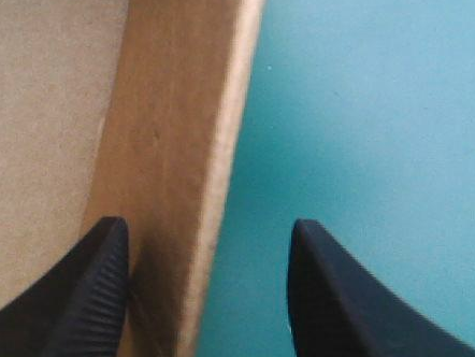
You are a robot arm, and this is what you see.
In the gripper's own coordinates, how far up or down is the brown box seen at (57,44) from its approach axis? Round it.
3 cm up
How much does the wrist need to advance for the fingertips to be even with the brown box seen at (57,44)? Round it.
Approx. 8 cm
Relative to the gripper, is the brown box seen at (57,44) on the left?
Yep
